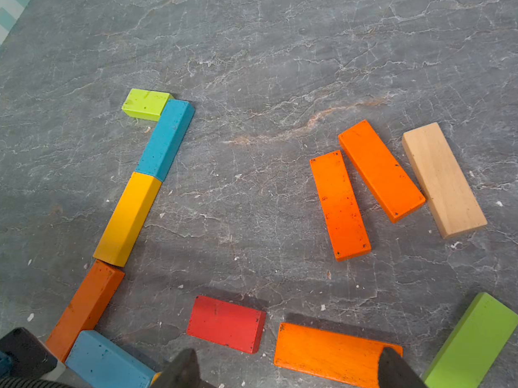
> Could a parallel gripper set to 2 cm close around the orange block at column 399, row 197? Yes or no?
No.
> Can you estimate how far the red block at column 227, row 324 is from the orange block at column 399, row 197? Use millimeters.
The distance from the orange block at column 399, row 197 to the red block at column 227, row 324 is 171 mm.
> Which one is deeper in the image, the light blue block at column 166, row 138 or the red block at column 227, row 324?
Depth comparison of the red block at column 227, row 324 and the light blue block at column 166, row 138: the farther is the light blue block.
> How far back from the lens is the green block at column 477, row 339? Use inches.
The green block at column 477, row 339 appears at a camera distance of 7.4 in.
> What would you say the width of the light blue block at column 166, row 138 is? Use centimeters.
The real-world width of the light blue block at column 166, row 138 is close to 3.4 cm.
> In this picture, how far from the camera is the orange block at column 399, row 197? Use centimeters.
From where the picture was taken, the orange block at column 399, row 197 is about 22.9 cm away.
